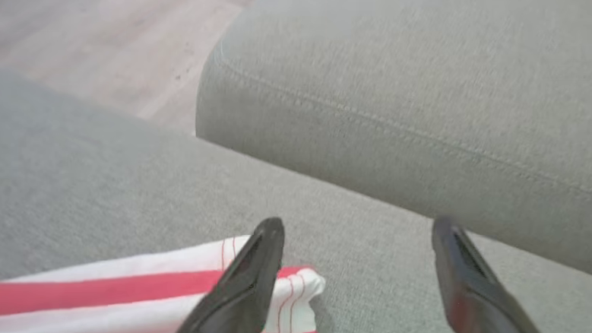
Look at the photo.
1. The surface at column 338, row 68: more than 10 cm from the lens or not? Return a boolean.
true
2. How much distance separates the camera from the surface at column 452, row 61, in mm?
335 mm
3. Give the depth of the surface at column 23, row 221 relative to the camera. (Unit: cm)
21.3 cm
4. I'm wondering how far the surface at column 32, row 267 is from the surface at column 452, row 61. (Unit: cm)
33.6 cm
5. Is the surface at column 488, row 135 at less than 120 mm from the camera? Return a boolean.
false
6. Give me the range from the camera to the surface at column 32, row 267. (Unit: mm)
193 mm
